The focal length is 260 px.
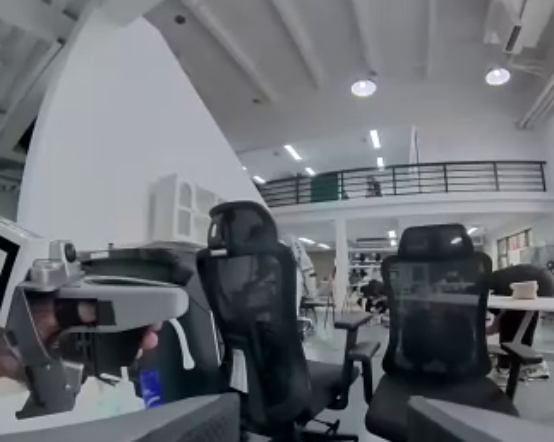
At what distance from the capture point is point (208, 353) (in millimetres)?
1106

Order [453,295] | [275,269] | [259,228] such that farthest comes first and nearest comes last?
[453,295], [259,228], [275,269]

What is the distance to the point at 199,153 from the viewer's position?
3.273 metres

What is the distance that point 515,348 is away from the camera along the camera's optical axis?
581 millimetres

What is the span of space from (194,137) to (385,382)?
3.254 metres

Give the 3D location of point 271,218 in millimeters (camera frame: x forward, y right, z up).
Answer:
(878, -18, 9)

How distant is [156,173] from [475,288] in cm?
283.1

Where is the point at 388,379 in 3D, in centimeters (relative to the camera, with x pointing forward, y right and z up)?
(89.2, 46.3, -66.5)

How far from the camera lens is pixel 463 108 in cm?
532.9

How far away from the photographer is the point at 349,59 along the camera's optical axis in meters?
5.722

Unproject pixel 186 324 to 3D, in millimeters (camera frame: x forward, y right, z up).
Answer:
(1052, -406, -435)

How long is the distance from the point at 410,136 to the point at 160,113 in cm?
586.8

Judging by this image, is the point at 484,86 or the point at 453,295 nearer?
the point at 453,295

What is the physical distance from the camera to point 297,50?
5727 millimetres

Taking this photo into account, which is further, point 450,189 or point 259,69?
point 259,69

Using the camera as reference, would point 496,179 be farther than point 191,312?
Yes

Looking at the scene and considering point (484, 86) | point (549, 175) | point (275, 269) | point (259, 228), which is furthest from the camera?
point (484, 86)

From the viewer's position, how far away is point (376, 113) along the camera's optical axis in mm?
6264

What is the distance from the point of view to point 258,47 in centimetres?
572.4

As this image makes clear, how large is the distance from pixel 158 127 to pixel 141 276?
85.94 inches

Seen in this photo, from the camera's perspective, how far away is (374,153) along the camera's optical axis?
6.545 metres

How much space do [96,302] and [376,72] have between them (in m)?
7.223

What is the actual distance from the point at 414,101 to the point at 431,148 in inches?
50.50
